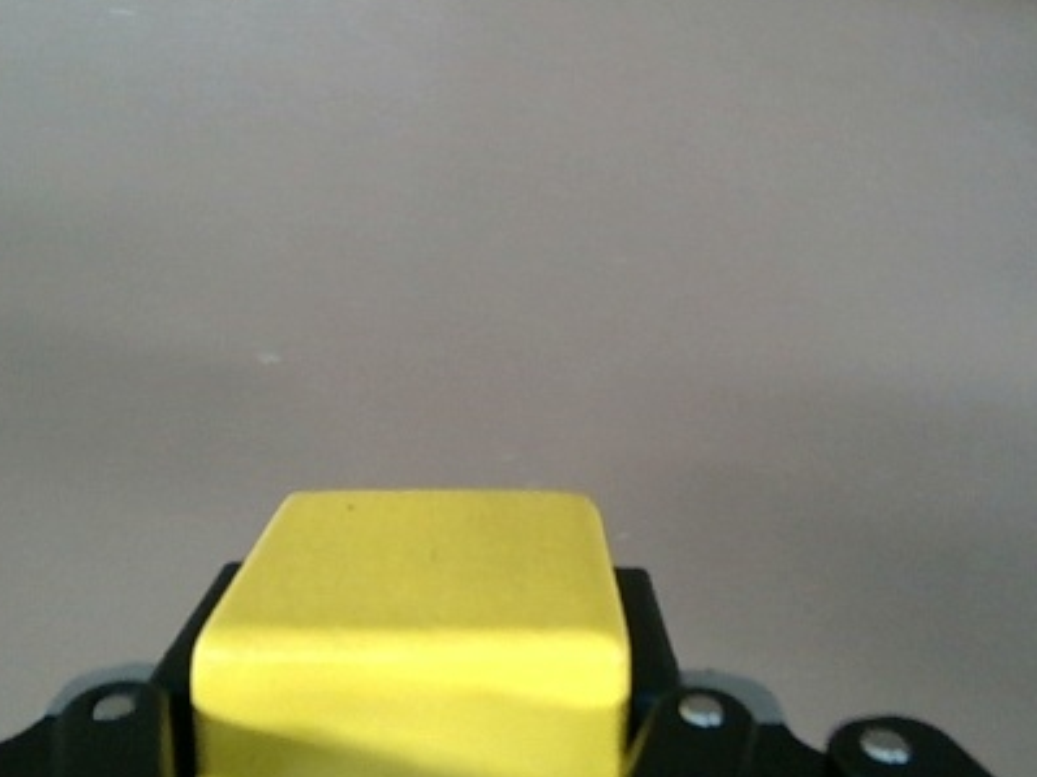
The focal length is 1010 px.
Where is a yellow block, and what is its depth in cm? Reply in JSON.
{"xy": [411, 661], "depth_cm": 11.5}
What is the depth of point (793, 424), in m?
0.38
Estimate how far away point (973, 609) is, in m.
0.38
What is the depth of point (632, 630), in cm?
13.4
